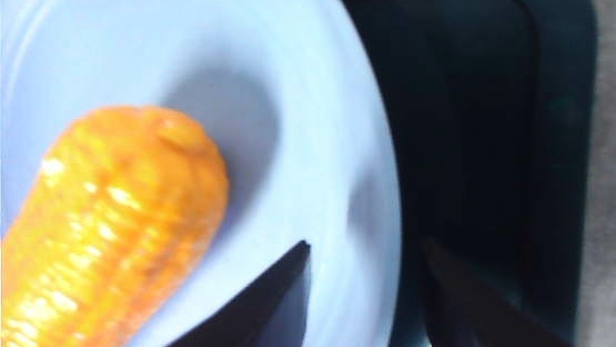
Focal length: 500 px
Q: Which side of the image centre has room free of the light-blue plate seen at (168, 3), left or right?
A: right
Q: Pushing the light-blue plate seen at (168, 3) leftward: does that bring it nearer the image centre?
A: no
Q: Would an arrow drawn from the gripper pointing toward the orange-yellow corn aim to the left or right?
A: left
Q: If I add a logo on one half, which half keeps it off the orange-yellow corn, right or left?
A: right
